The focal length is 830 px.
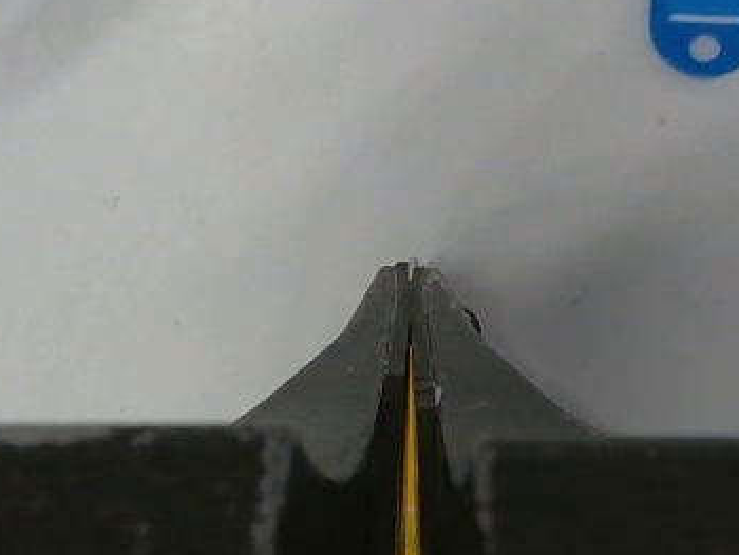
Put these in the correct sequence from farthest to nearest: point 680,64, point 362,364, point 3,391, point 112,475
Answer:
point 3,391 → point 680,64 → point 362,364 → point 112,475

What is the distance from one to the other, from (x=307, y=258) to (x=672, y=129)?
0.079 m

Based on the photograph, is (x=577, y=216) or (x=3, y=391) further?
(x=3, y=391)

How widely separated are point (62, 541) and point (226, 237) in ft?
0.474

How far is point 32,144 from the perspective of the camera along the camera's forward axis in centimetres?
18.7

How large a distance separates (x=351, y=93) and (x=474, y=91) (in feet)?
0.085

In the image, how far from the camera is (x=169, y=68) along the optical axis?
182mm

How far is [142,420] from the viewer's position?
17.6 centimetres

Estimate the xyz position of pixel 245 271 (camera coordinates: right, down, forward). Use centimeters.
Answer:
(-2.6, -0.2, 17.5)

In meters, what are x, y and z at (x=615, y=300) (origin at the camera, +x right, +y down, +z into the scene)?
(0.048, 0.004, 0.160)

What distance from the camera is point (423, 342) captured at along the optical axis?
0.108 m

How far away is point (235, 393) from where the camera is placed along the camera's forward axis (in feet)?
0.566

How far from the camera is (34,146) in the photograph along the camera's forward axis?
0.187 metres

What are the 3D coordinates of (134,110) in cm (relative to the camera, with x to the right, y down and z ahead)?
(-5.2, -3.7, 18.3)

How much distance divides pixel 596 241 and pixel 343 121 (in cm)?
5.8

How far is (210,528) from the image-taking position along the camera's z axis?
34 mm

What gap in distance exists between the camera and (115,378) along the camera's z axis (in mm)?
178

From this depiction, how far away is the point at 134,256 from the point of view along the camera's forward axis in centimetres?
18.0

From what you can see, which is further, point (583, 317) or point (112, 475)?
point (583, 317)

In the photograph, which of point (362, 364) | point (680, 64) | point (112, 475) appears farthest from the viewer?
point (680, 64)

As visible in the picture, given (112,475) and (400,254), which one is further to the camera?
(400,254)

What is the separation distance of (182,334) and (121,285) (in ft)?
0.058

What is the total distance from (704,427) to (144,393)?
111mm
